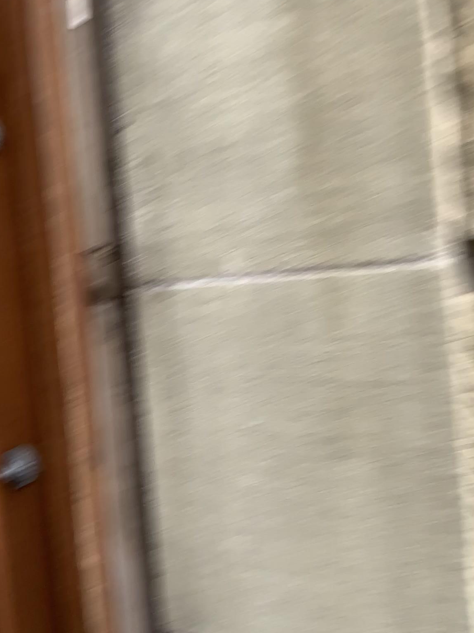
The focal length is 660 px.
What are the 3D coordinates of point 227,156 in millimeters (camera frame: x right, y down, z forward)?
(-13, -211, 864)

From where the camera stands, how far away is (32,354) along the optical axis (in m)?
1.03

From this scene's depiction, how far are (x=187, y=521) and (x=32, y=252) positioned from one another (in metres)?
0.46

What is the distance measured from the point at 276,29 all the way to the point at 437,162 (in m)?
0.26

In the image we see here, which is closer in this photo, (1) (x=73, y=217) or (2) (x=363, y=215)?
(2) (x=363, y=215)

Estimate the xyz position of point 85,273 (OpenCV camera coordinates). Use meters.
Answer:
(-0.23, -0.07, 1.01)

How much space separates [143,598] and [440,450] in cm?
57

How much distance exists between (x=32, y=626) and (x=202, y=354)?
566 millimetres

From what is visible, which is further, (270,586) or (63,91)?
(63,91)

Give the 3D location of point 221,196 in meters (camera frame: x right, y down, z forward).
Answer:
(-0.02, -0.16, 0.87)

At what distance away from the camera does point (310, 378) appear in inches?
33.1

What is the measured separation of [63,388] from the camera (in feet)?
3.20

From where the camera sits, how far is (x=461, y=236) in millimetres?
760

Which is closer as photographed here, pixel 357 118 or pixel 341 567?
pixel 357 118

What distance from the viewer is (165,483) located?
3.14 feet

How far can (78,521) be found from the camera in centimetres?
100

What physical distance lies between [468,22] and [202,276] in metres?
0.44

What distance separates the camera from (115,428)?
3.40 ft

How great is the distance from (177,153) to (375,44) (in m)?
0.29

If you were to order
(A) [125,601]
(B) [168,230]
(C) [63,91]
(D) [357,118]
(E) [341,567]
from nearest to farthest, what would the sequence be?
(D) [357,118], (E) [341,567], (B) [168,230], (C) [63,91], (A) [125,601]

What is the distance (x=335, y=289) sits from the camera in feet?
2.68

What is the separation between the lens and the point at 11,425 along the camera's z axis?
3.49ft

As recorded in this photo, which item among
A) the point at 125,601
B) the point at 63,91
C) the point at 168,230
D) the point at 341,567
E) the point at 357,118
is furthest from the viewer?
the point at 125,601
